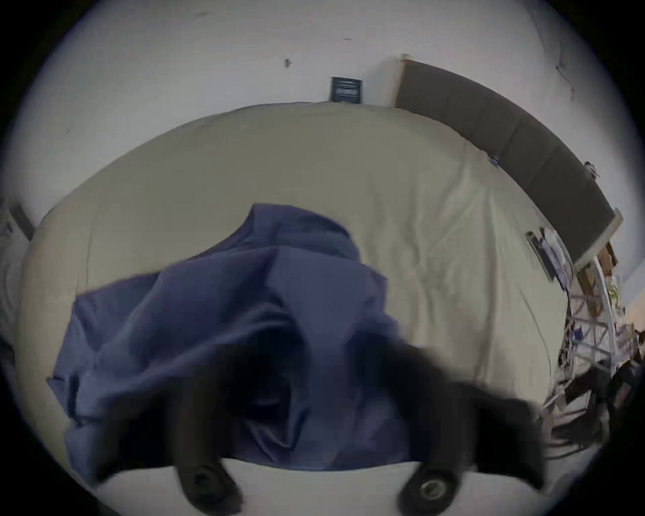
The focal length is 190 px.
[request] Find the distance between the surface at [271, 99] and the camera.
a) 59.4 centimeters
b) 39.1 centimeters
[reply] a
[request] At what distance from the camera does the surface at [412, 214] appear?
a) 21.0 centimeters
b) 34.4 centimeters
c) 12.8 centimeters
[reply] a
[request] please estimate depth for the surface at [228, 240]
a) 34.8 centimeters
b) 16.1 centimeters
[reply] b
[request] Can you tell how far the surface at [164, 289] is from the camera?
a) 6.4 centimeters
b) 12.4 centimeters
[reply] b
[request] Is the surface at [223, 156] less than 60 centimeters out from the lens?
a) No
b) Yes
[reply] b
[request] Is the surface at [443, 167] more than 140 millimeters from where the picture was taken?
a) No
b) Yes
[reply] b
